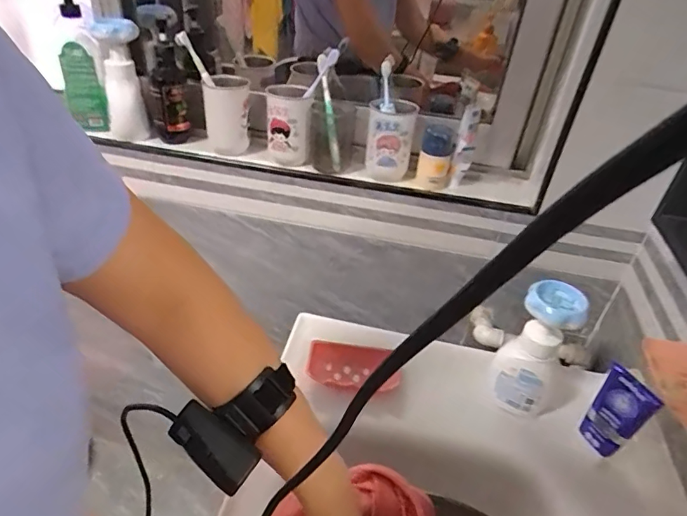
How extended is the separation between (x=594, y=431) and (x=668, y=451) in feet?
0.29

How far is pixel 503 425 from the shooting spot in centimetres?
62.9

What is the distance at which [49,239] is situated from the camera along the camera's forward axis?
0.840ft

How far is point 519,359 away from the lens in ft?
1.99

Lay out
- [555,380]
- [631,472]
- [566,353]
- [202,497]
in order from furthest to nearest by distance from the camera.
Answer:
[202,497] > [566,353] > [555,380] > [631,472]

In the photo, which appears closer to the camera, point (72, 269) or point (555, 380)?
point (72, 269)

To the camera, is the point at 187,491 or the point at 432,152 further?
the point at 187,491

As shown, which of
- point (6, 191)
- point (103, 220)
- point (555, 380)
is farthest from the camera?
point (555, 380)

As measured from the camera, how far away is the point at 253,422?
0.37 metres

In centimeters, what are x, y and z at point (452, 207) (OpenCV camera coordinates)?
(18.5, -8.6, 80.6)

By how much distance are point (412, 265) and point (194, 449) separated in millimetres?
588

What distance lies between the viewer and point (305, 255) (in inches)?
35.92

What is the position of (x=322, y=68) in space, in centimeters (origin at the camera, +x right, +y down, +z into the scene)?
(-3.4, -31.1, 78.1)

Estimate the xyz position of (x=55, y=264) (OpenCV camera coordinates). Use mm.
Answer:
(-161, 3, 263)

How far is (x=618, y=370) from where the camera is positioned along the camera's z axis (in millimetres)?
537

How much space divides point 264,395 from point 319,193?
49.9 centimetres

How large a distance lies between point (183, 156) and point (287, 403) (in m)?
0.61

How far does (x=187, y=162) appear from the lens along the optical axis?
85.1 cm

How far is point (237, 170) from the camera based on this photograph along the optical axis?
84.4cm

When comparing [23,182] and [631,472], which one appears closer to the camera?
[23,182]

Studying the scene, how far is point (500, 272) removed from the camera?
0.329 feet

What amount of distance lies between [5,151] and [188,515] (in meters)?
1.37

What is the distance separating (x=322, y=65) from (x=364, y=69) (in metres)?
0.57
